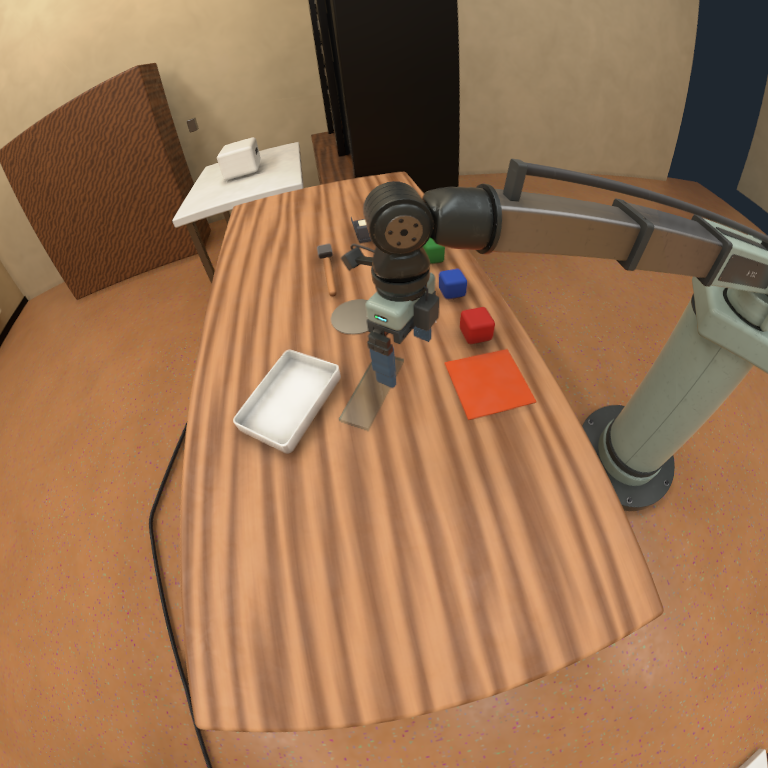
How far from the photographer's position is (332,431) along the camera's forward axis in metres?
0.607

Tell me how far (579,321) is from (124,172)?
10.324 feet

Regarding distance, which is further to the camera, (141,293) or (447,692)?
(141,293)

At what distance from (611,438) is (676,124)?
454.6cm

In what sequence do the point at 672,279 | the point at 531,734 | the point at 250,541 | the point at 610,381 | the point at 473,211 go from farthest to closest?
the point at 672,279 → the point at 610,381 → the point at 531,734 → the point at 250,541 → the point at 473,211

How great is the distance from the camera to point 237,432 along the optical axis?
61.8 cm

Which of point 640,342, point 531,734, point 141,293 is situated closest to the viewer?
point 531,734

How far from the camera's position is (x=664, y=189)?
124.04 inches

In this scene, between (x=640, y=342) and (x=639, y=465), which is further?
(x=640, y=342)

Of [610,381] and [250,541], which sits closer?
[250,541]

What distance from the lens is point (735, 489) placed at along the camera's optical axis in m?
1.114

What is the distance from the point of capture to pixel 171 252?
8.258 ft

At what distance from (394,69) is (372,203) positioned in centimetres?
115.9

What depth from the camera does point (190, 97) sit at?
2.044 metres

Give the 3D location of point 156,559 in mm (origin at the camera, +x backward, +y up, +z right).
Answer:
(-1168, -696, -902)

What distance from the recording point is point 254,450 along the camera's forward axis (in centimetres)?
59.4

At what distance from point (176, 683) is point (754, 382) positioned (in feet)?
10.556

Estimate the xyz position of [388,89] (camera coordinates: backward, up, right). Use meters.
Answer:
(-1.069, 1.084, 0.017)

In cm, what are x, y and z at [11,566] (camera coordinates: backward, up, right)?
(-108.6, -97.7, -199.4)

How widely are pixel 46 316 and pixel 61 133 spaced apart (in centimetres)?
178.3

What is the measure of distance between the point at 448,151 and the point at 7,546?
3.011 m

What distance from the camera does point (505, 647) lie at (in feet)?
1.242

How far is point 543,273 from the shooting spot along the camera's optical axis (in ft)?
6.851
